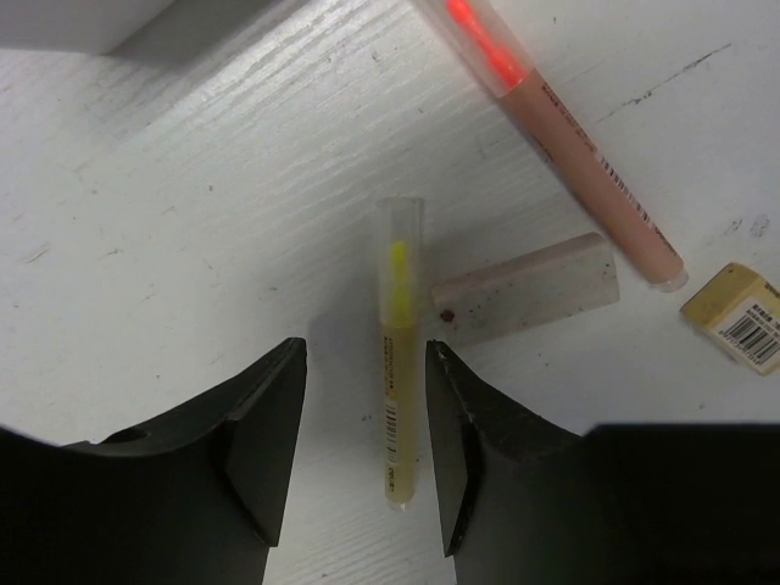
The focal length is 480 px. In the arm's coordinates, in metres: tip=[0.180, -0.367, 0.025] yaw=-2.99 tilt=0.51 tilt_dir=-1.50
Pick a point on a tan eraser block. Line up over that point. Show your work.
Tan eraser block: at (735, 316)
Spot straight below the gripper: (363, 333)
Offset right in the image ≈ 0.114 m
Offset up in the image ≈ 0.012 m
Image right, in the arm's axes = (cos(yaw), sin(yaw)) = (cos(-2.99), sin(-2.99)) = (-0.989, -0.151)
Image up, in the arm's axes = (-sin(yaw), cos(yaw)) = (0.151, -0.989)
Move = offset right × image right + offset up × image up = 0.114 × (-0.989, -0.151) + 0.012 × (0.151, -0.989) = (-0.111, -0.029) m
Goal = tip + move = (0.180, -0.367) + (-0.111, -0.029) = (0.069, -0.396) m
Length of the move = √((-0.111)² + (-0.029)²) = 0.115 m
Lined up to begin with (within 0.02 m)? 0.115 ≥ 0.02, so no
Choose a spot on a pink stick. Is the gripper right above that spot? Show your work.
Pink stick: at (572, 134)
Spot straight below the gripper: (363, 333)
Offset right in the image ≈ 0.057 m
Offset up in the image ≈ 0.064 m
Image right, in the arm's axes = (cos(yaw), sin(yaw)) = (cos(-2.99), sin(-2.99)) = (-0.989, -0.151)
Image up, in the arm's axes = (-sin(yaw), cos(yaw)) = (0.151, -0.989)
Move = offset right × image right + offset up × image up = 0.057 × (-0.989, -0.151) + 0.064 × (0.151, -0.989) = (-0.047, -0.072) m
Goal = tip + move = (0.180, -0.367) + (-0.047, -0.072) = (0.133, -0.439) m
Length of the move = √((-0.047)² + (-0.072)²) = 0.086 m
Lined up (within 0.02 m)? 0.086 ≥ 0.02, so no
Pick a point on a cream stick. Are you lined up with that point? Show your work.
Cream stick: at (394, 402)
Spot straight below the gripper: (363, 333)
Offset right in the image ≈ 0.010 m
Offset up in the image ≈ -0.022 m
Image right, in the arm's axes = (cos(yaw), sin(yaw)) = (cos(-2.99), sin(-2.99)) = (-0.989, -0.151)
Image up, in the arm's axes = (-sin(yaw), cos(yaw)) = (0.151, -0.989)
Move = offset right × image right + offset up × image up = 0.010 × (-0.989, -0.151) + (-0.022) × (0.151, -0.989) = (-0.013, 0.020) m
Goal = tip + move = (0.180, -0.367) + (-0.013, 0.020) = (0.167, -0.347) m
Length of the move = √((-0.013)² + 0.020²) = 0.024 m
Lined up (within 0.02 m)? 0.024 ≥ 0.02, so no
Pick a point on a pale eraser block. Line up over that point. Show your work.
Pale eraser block: at (527, 285)
Spot straight below the gripper: (363, 333)
Offset right in the image ≈ 0.049 m
Offset up in the image ≈ 0.021 m
Image right, in the arm's axes = (cos(yaw), sin(yaw)) = (cos(-2.99), sin(-2.99)) = (-0.989, -0.151)
Image up, in the arm's axes = (-sin(yaw), cos(yaw)) = (0.151, -0.989)
Move = offset right × image right + offset up × image up = 0.049 × (-0.989, -0.151) + 0.021 × (0.151, -0.989) = (-0.045, -0.028) m
Goal = tip + move = (0.180, -0.367) + (-0.045, -0.028) = (0.135, -0.395) m
Length of the move = √((-0.045)² + (-0.028)²) = 0.053 m
Lined up to begin with (within 0.02 m)? 0.053 ≥ 0.02, so no
